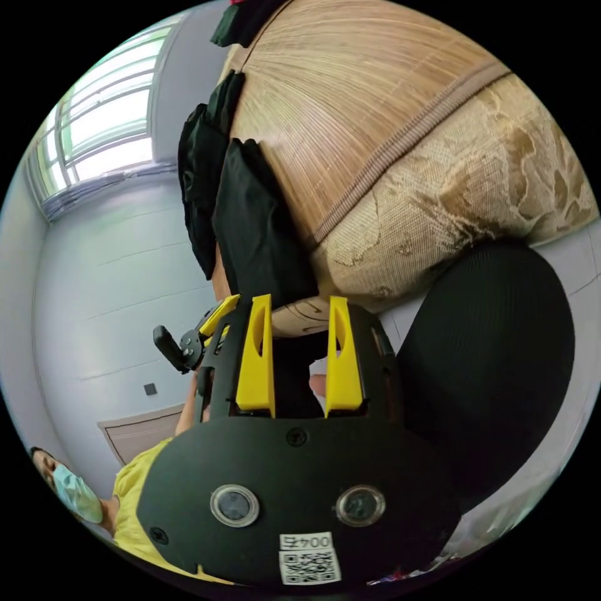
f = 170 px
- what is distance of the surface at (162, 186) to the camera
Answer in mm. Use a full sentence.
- From where the picture was taken, the surface at (162, 186) is about 1641 millimetres away.
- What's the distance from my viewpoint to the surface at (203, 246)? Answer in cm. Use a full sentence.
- The surface at (203, 246) is at a depth of 98.8 centimetres.
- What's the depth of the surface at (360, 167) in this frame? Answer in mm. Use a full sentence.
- Seen from the camera, the surface at (360, 167) lies at a depth of 125 millimetres.
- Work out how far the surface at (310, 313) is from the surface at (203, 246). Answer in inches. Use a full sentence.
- The direct distance between the surface at (310, 313) and the surface at (203, 246) works out to 39.5 inches.
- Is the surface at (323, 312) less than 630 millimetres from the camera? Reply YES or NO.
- YES.
